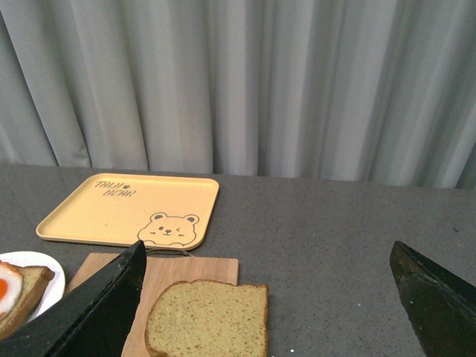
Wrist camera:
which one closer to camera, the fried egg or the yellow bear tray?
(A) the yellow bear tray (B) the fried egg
B
